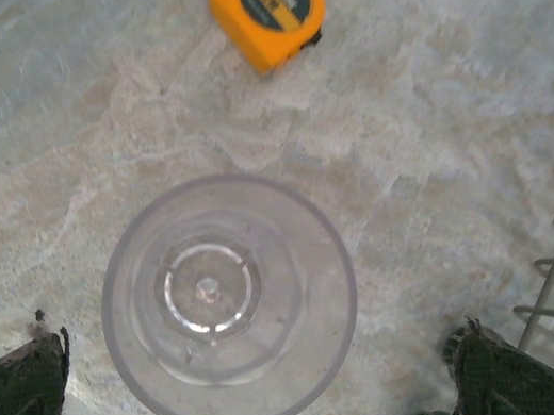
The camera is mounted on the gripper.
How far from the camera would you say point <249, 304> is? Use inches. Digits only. 8.8
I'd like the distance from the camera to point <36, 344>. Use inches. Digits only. 3.2
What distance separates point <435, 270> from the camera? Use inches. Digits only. 10.1
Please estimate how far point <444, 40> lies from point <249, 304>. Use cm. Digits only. 21.6
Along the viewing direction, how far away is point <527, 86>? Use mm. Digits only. 298
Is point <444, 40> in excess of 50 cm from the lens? no
